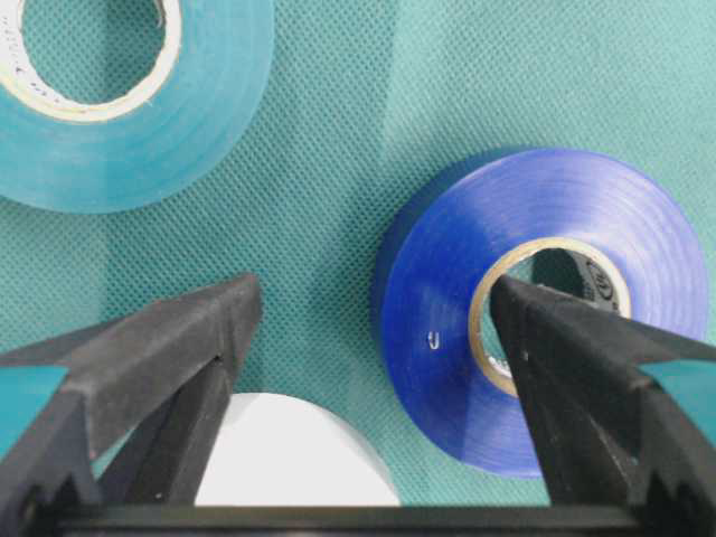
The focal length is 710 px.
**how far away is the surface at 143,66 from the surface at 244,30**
The segment joining the surface at 244,30 and the surface at 143,66 has a length of 28 mm.

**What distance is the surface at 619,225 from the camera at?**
In camera coordinates, the surface at 619,225 has a depth of 152 mm.

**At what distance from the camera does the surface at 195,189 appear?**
The estimated depth of the surface at 195,189 from the camera is 157 mm.

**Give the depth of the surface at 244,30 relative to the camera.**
The surface at 244,30 sits 135 mm from the camera.

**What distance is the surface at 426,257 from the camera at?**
The camera is separated from the surface at 426,257 by 148 mm.

